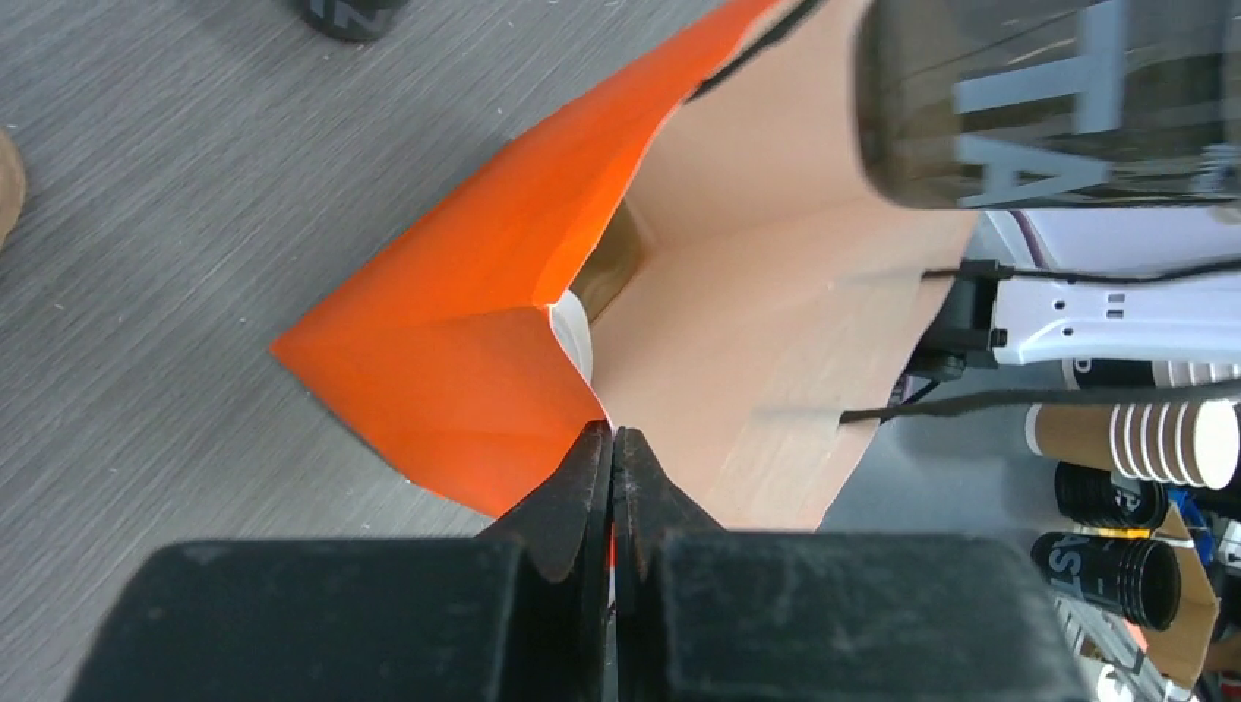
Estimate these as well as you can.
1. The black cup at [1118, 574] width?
around 7.3 cm
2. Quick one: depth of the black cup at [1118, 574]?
around 63.3 cm
